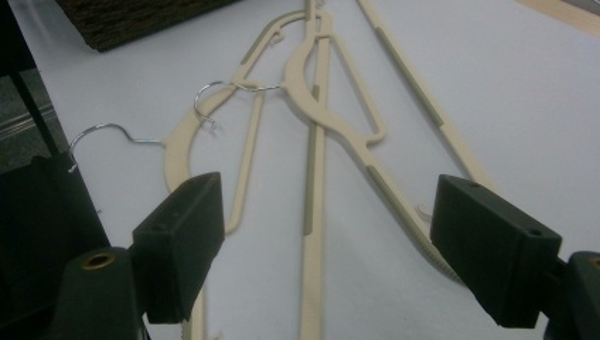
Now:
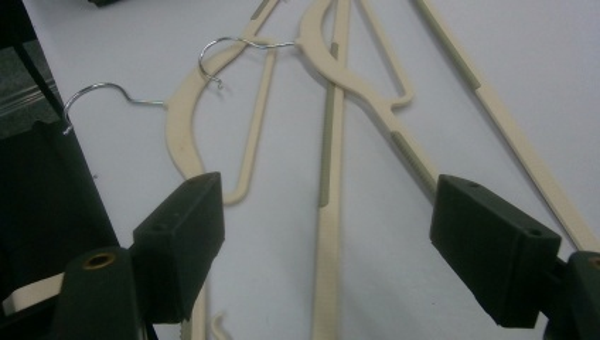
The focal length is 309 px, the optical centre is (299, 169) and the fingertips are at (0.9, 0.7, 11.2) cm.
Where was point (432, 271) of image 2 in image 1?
[404, 290]
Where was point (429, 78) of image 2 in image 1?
[399, 117]
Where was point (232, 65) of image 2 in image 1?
[224, 107]
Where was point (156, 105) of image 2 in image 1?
[155, 144]
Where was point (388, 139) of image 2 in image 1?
[364, 173]
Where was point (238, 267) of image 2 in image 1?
[232, 291]
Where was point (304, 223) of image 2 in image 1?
[291, 251]
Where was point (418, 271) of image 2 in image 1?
[392, 290]
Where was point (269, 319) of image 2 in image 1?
[261, 338]
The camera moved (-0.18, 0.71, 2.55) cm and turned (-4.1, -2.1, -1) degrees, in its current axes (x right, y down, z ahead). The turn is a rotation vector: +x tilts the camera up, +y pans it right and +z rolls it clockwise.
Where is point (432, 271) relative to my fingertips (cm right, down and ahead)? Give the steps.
Same point in image 1: (404, 290)
Lens distortion: small
Corrected for the turn = (404, 290) rotated by (4.1, 2.1, 1) degrees = (412, 268)
Disparity in x = 412 - 432 = -20 px
Pixels from centre = 412 - 299 = 113 px
Depth = (focal length * move right - pixels from centre * move ahead) / disparity = (309 * (-0.18) - 113 * 2.55) / (-20) = (-55.62 - 288.15) / (-20) = -343.77 / (-20) = 17.2 cm
Right of the camera = (x - centre x) * depth / focal length = (432 - 299) * 17.2 / 309 = 7.4 cm
Down from the camera = (y - centre y) * depth / focal length = (271 - 169) * 17.2 / 309 = 5.7 cm
From the fingertips = (right, down, depth) - fingertips = (7.4, 5.7, 17.2) - (0.9, 0.7, 11.2) = (6.5, 5.0, 6.0) cm
Between the fingers? no
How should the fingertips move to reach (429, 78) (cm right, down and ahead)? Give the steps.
Same point in image 1: (399, 117)
Lens distortion: small
Corrected for the turn = (399, 117) rotated by (4.1, 2.1, 1) degrees = (414, 95)
Disparity in y = 95 - 78 = 17 px
Pixels from centre = 95 - 169 = -74 px
Depth = (focal length * move down - pixels from centre * move ahead) / disparity = (309 * 0.71 - (-74) * 2.55) / 17 = (219.39 - (-188.7)) / 17 = 408.09 / 17 = 24.0 cm
Right of the camera = (x - centre x) * depth / focal length = (429 - 299) * 24.0 / 309 = 10.1 cm
Down from the camera = (y - centre y) * depth / focal length = (78 - 169) * 24.0 / 309 = -7.1 cm
From the fingertips = (right, down, depth) - fingertips = (10.1, -7.1, 24.0) - (0.9, 0.7, 11.2) = (9.2, -7.8, 12.8) cm
Between the fingers? no
